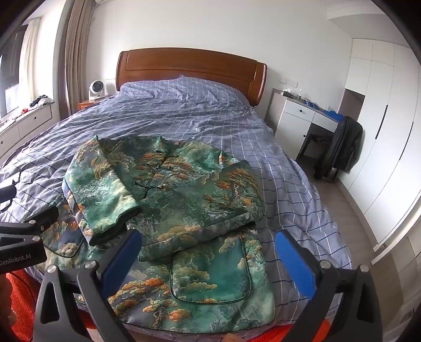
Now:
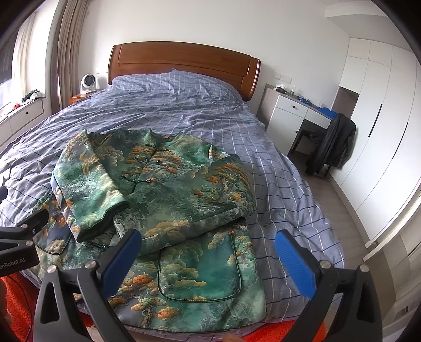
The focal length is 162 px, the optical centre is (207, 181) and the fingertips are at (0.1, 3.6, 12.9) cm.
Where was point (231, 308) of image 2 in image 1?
[241, 310]
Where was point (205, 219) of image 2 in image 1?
[216, 224]
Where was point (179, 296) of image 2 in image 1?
[190, 298]
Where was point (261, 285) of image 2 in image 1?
[270, 287]
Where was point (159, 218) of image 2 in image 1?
[172, 223]
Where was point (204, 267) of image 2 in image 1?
[215, 270]
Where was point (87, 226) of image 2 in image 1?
[100, 230]
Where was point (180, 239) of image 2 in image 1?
[192, 243]
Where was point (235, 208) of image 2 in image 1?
[245, 213]
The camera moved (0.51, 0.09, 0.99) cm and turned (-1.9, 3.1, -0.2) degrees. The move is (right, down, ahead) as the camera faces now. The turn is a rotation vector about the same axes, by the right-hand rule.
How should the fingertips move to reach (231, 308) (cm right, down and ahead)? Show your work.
Same point in image 1: (241, 310)
Lens distortion: too large to triangulate
Depth ≈ 19.2 cm
Right of the camera ≈ 3.7 cm
Down from the camera ≈ 19.6 cm
From the fingertips = (right, down, depth) - fingertips = (3.7, 19.6, 19.2) - (0.1, 3.6, 12.9) = (3.6, 16.0, 6.3) cm
Between the fingers? no
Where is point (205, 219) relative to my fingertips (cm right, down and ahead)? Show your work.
Same point in image 1: (216, 224)
Lens distortion: small
Corrected for the turn = (216, 224) rotated by (1.9, -3.1, 0.2) degrees = (207, 218)
Shift in x = 207 - 205 = 2 px, too small to triangulate
Depth ≈ 31.1 cm
Right of the camera = (x - centre x) × depth / focal length = (205 - 207) × 31.1 / 162 = -0.4 cm
Down from the camera = (y - centre y) × depth / focal length = (219 - 181) × 31.1 / 162 = 7.3 cm
From the fingertips = (right, down, depth) - fingertips = (-0.4, 7.3, 31.1) - (0.1, 3.6, 12.9) = (-0.5, 3.7, 18.2) cm
Between the fingers? no
